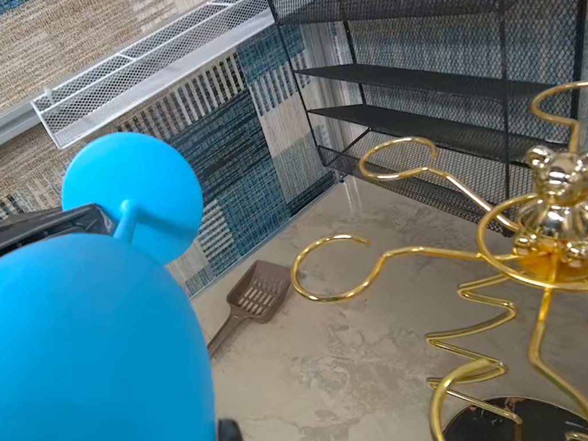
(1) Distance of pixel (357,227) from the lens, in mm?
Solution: 724 mm.
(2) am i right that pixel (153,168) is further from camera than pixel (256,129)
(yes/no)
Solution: No.
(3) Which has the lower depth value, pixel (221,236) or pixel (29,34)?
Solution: Pixel (29,34).
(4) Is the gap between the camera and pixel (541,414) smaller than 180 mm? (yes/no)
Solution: No.
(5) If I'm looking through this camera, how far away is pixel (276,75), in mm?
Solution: 743 mm.
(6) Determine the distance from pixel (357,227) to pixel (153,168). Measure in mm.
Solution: 559 mm.
